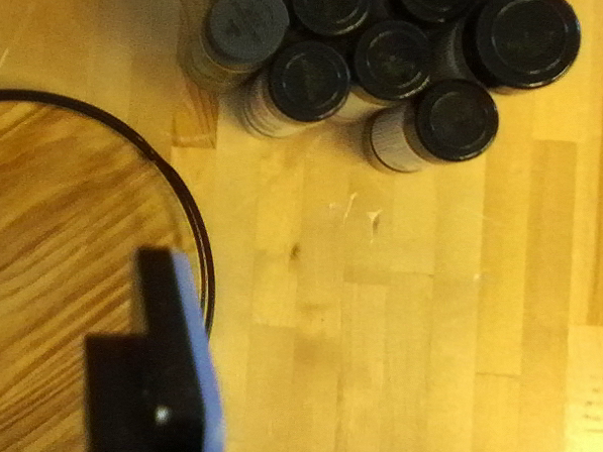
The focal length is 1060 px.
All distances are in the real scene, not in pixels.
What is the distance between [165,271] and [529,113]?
1.997 ft

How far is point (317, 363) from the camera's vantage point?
2.262ft

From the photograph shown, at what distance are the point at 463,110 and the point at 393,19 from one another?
6.1 centimetres

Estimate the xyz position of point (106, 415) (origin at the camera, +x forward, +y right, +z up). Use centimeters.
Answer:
(12.1, -2.2, -2.2)

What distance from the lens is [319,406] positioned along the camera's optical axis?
0.690m

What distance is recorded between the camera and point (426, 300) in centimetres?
70.5

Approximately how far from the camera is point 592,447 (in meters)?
0.729

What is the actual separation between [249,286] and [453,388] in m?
0.143

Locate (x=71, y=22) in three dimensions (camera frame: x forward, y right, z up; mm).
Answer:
(659, -145, 130)

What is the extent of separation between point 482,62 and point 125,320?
248 mm

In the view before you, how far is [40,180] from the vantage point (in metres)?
0.628

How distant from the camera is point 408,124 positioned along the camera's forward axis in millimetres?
604

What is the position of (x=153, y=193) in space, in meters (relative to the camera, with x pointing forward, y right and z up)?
(0.644, -0.090, 0.020)

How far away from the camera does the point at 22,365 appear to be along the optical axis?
24.59 inches

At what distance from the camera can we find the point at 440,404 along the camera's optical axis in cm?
70.7

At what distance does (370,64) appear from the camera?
586 millimetres
